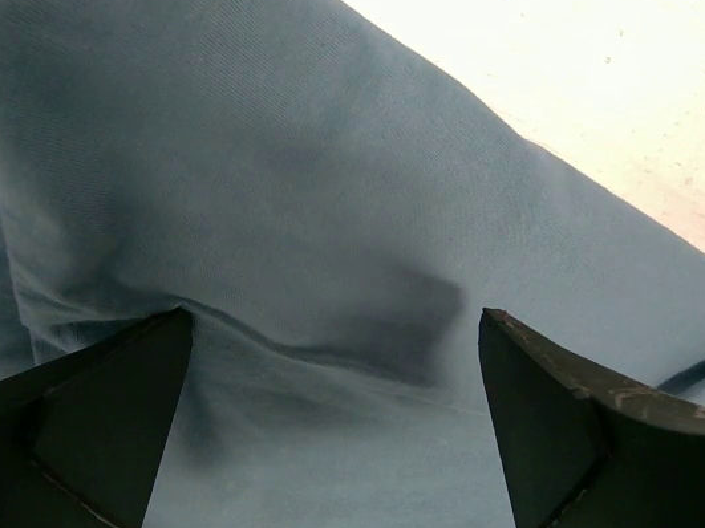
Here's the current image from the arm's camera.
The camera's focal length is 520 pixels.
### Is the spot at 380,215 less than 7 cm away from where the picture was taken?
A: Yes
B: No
B: No

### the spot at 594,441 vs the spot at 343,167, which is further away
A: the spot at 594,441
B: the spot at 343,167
B: the spot at 343,167

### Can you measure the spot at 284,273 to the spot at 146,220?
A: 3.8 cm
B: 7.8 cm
A: 3.8 cm

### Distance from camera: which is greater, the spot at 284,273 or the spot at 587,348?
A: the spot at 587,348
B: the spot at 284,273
A: the spot at 587,348

